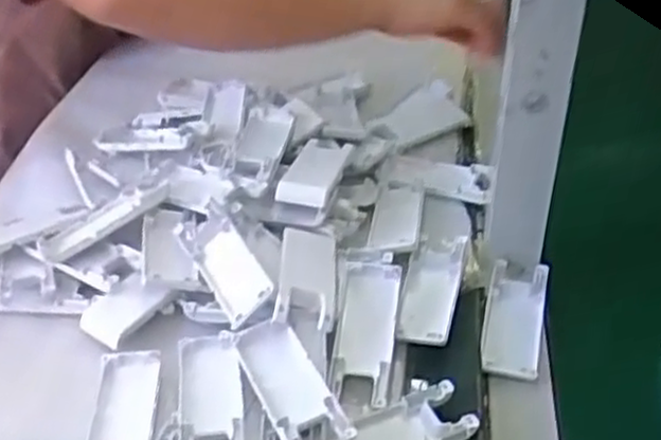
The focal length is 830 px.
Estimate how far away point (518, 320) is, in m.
0.58
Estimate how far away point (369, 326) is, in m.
0.55
